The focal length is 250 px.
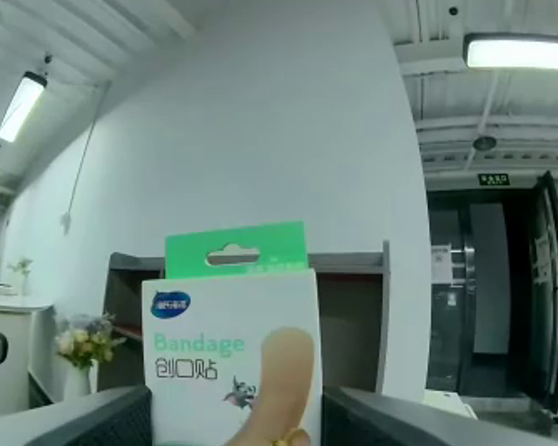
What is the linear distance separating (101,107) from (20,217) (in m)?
2.039

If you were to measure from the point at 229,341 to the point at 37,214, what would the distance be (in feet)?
9.293

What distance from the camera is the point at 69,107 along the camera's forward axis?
1909mm

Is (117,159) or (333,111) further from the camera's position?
(117,159)

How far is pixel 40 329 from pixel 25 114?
175.1cm

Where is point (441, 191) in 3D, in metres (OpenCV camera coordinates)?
(1.877, -0.407, 2.769)

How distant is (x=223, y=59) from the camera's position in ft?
3.397

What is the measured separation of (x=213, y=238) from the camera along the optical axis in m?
0.101

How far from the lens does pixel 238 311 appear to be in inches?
3.21

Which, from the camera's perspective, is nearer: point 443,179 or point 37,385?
point 37,385

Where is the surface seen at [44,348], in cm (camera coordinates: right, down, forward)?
(-154.0, 78.6, 108.4)

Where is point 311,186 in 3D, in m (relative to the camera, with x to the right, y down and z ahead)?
(0.084, -0.095, 0.660)

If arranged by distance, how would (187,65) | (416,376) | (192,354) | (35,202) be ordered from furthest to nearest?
(35,202), (187,65), (416,376), (192,354)

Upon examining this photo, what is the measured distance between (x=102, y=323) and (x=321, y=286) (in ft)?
2.127

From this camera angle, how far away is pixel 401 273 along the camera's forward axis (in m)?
0.511

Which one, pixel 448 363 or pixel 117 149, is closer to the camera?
pixel 117 149

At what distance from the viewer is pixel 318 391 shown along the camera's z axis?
7.5 cm

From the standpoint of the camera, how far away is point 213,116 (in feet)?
3.032

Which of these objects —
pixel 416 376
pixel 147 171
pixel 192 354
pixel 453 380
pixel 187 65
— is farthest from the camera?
pixel 453 380

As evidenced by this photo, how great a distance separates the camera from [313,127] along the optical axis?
716 mm

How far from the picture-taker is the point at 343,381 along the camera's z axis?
0.473m

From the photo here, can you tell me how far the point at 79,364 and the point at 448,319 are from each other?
320.5 centimetres

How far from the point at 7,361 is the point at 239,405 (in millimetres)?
1498
